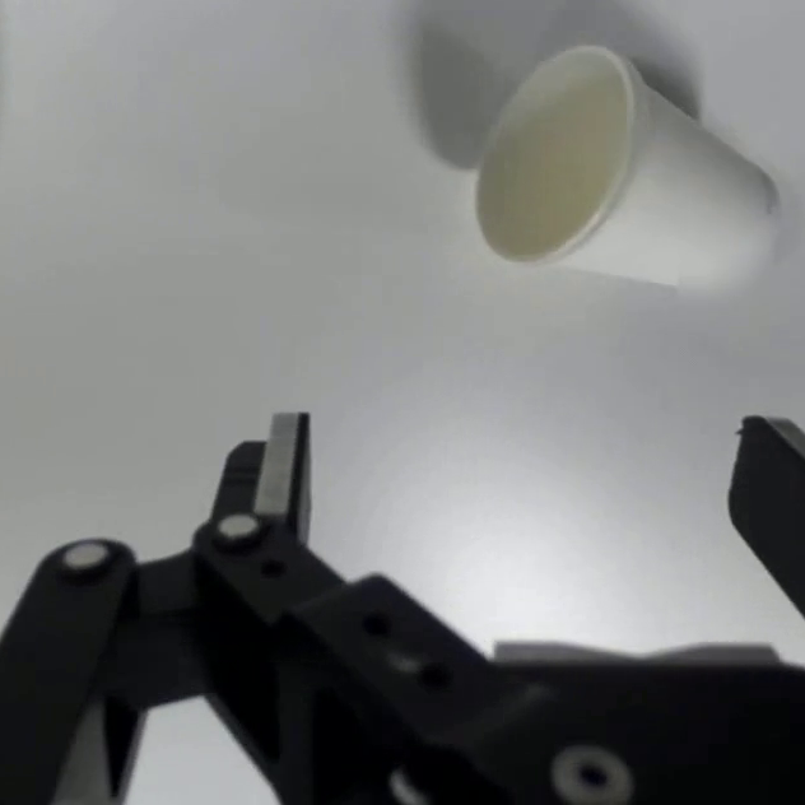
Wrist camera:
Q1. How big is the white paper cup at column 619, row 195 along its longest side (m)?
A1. 0.112 meters

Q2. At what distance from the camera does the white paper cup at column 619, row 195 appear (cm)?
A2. 28.3 centimeters

